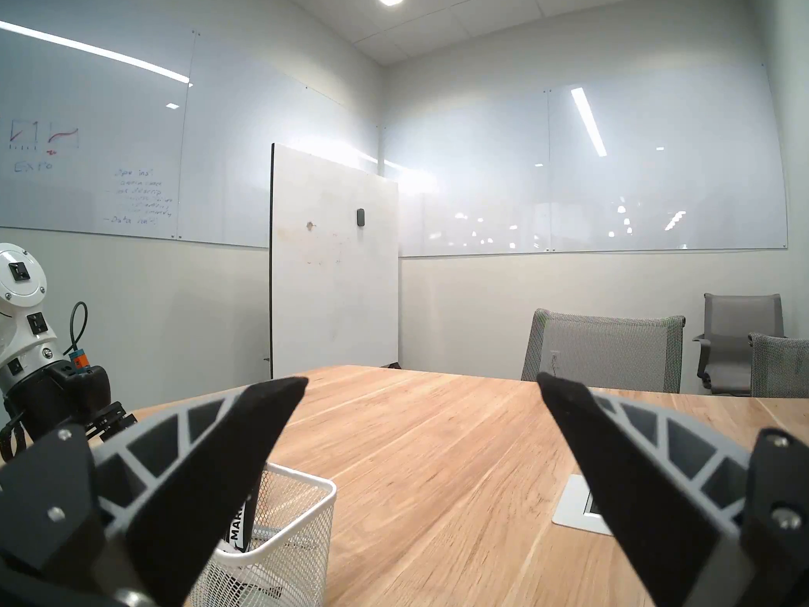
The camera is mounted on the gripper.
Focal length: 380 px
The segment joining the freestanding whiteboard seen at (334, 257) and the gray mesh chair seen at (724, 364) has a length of 244.7 cm.
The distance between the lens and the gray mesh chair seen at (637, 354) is 98.7 cm.
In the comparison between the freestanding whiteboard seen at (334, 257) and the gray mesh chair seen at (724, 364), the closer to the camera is the gray mesh chair.
